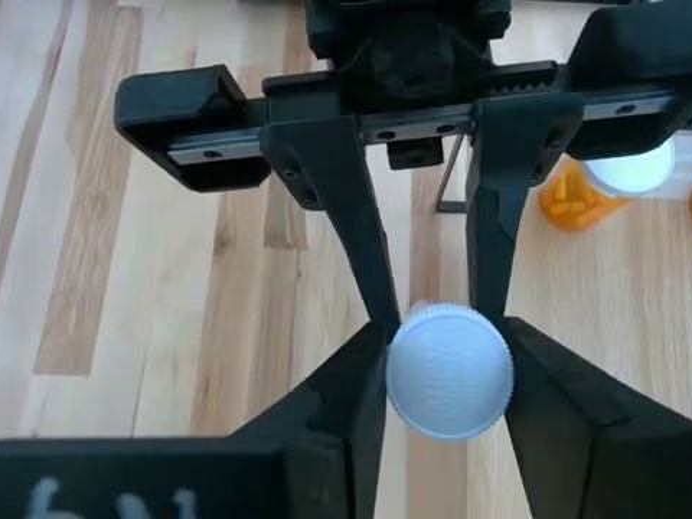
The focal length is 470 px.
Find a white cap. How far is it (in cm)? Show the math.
Location: (449, 359)
Edge pixels: (449, 304), (449, 438)
Size in pixels = 438 - 304 = 134 px
Real size ≈ 2.6 cm
Distance from the camera = focal length * real size / size in pixels = 470 * 2.6 / 134 = 9.1 cm
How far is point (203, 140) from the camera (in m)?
0.150
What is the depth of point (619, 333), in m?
0.259
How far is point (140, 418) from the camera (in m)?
0.372
